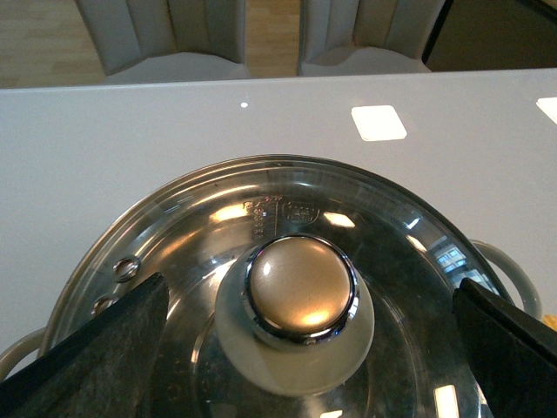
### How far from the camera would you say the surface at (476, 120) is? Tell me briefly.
It's 536 mm away.

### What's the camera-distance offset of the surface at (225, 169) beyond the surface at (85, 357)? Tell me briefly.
Approximately 167 mm.

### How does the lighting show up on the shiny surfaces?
Bright reflections appear on the lid, its knob and the tabletop.

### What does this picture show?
It shows a close view of a glass lid with a shiny knob on a pale table, with dark gripper fingers on either side.

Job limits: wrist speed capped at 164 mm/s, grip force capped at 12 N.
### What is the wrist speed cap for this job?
164 mm/s

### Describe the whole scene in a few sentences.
A round glass lid with a metal-topped knob sits on what looks like a pot with metal loop handles, on a pale table. Dark gripper fingers reach in from the lower left and lower right. Light-coloured chairs and a wooden floor are visible behind the table.

